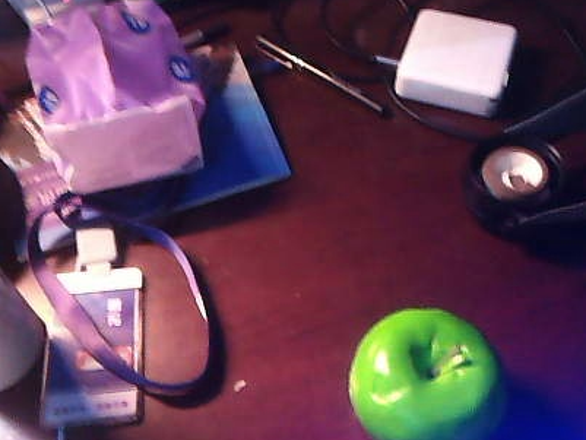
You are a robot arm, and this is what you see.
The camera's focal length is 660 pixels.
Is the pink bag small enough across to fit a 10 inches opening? yep
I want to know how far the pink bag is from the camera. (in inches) 17.5 inches
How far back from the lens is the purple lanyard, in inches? 18.9 inches
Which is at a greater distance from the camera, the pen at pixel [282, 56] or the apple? the pen
